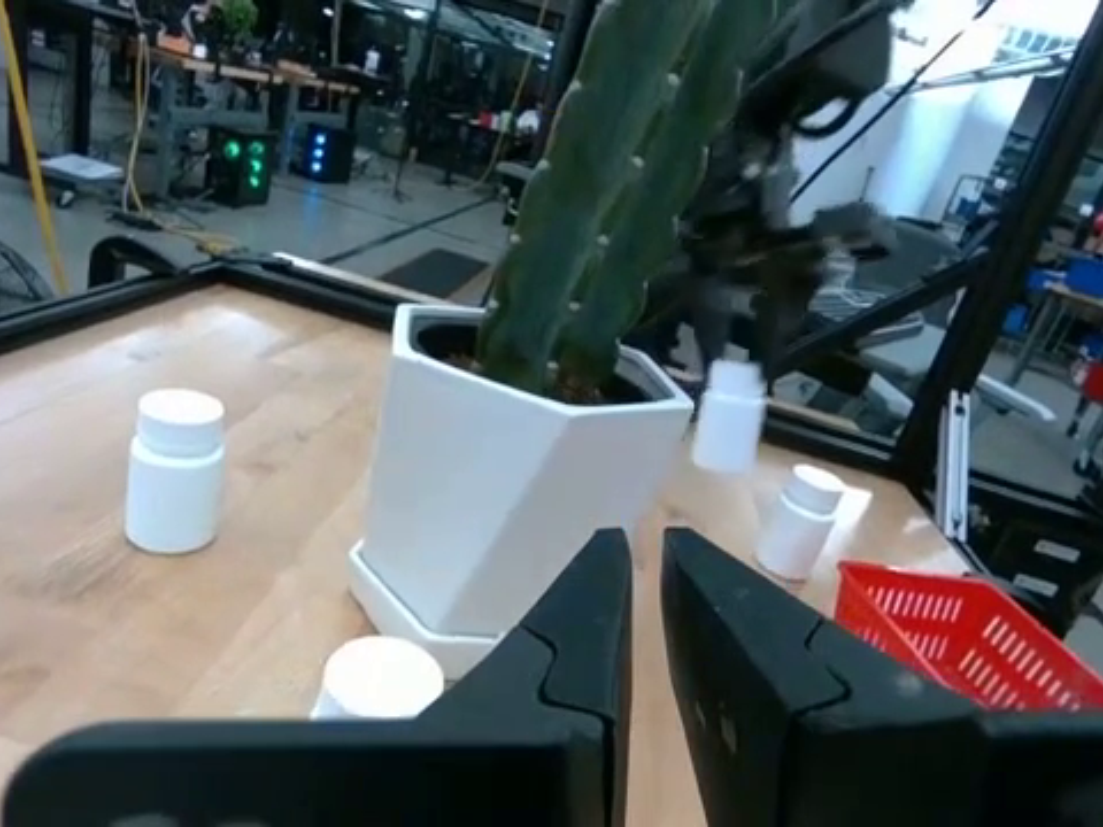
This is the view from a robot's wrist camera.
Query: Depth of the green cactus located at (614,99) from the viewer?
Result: The green cactus located at (614,99) lies at roughly 27.6 centimetres from the camera.
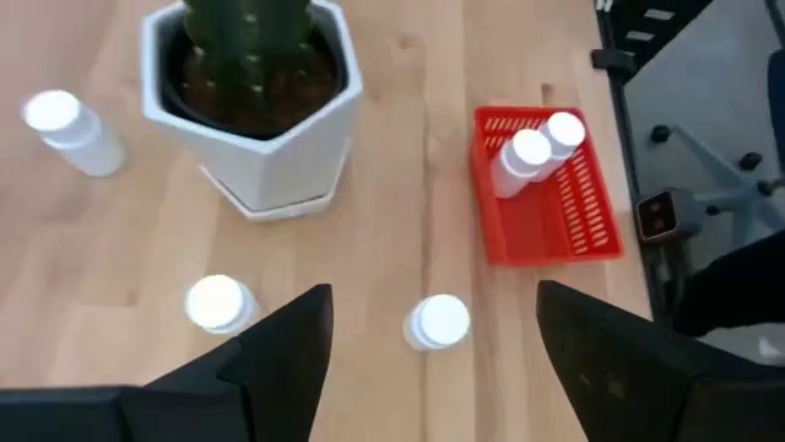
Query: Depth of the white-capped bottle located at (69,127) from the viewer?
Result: The white-capped bottle located at (69,127) lies at roughly 29.0 centimetres from the camera.
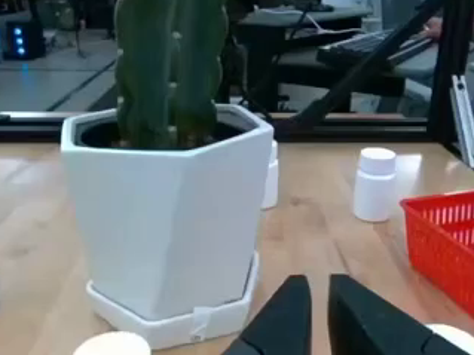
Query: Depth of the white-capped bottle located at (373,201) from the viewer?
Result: The white-capped bottle located at (373,201) lies at roughly 49.9 centimetres from the camera.
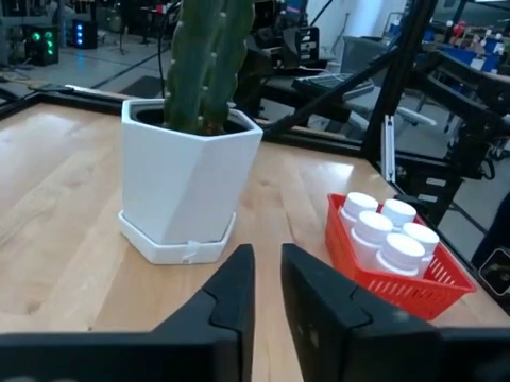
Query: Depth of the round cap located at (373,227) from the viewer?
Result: The round cap located at (373,227) lies at roughly 34.8 centimetres from the camera.
